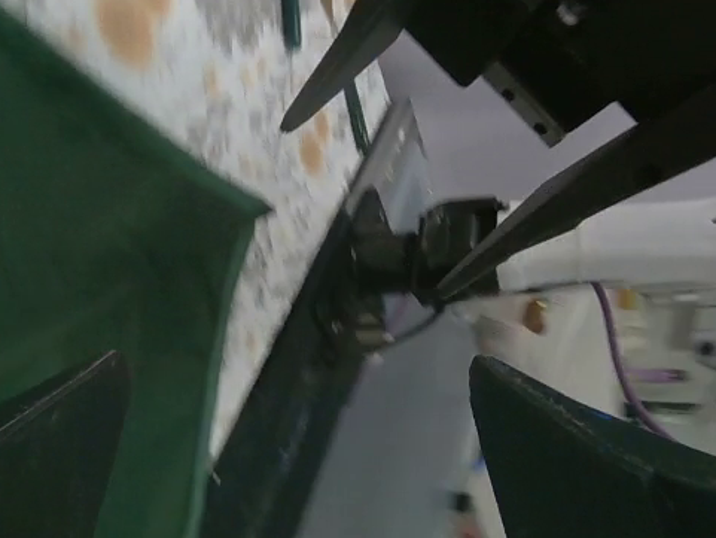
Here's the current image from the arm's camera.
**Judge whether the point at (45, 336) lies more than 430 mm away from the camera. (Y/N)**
N

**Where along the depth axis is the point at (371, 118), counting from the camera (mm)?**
671

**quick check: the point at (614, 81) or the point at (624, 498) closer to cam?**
point at (624, 498)

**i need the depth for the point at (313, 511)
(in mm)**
484

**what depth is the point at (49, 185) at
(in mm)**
270

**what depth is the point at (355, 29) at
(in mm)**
213

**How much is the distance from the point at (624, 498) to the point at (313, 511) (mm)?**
446

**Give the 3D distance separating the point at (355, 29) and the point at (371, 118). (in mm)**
465

